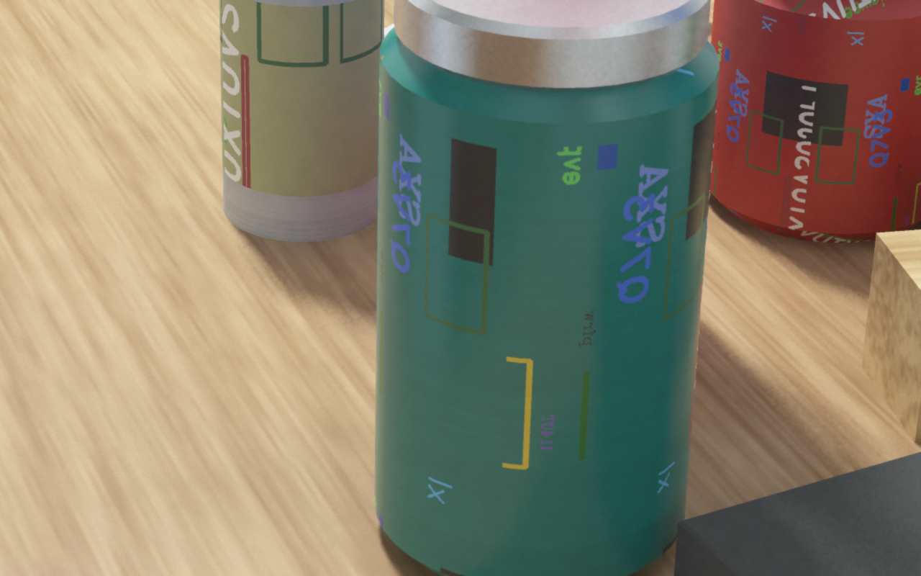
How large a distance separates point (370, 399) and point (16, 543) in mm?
111

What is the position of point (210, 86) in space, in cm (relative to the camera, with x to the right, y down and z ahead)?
(-8.5, -6.8, 88.1)

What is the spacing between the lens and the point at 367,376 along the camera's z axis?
70.8cm

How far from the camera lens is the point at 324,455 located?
67.1 centimetres

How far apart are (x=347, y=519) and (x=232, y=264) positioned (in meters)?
0.142

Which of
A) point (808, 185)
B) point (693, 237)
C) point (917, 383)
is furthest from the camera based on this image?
point (808, 185)

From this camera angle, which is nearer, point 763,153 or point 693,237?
point 693,237

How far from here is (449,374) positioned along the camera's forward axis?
0.588 meters

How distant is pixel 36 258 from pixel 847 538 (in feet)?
0.906

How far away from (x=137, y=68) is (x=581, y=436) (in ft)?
1.151

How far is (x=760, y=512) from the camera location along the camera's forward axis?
61.3 centimetres

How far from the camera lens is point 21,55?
0.901m

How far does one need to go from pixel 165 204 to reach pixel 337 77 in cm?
7.8

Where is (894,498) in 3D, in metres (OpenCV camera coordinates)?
(0.104, 0.050, 0.620)

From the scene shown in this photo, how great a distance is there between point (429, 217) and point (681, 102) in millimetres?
61

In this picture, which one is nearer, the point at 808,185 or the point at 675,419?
the point at 675,419

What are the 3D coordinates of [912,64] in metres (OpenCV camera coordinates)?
(0.132, -0.065, 0.758)

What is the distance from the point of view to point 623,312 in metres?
0.578

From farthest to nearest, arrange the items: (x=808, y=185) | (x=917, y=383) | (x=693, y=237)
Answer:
(x=808, y=185), (x=917, y=383), (x=693, y=237)

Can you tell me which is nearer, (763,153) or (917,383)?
(917,383)

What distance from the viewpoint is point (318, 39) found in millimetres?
749

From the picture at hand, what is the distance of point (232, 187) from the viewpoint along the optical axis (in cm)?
78.3

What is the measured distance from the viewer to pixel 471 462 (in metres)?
0.595
